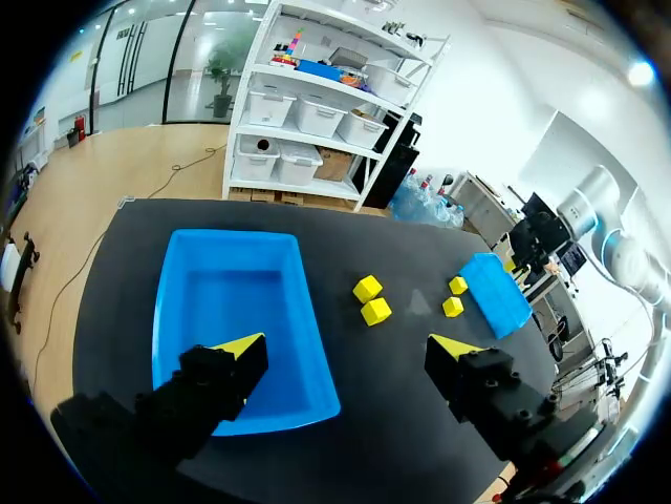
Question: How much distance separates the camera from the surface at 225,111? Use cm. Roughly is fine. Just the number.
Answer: 205

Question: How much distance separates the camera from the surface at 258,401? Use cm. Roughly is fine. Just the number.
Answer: 20

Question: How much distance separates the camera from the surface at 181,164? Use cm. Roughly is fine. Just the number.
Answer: 139

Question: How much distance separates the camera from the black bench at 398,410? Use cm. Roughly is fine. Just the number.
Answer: 25

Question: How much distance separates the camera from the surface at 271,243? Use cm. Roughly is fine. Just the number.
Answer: 28

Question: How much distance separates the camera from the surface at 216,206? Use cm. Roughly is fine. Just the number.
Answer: 36

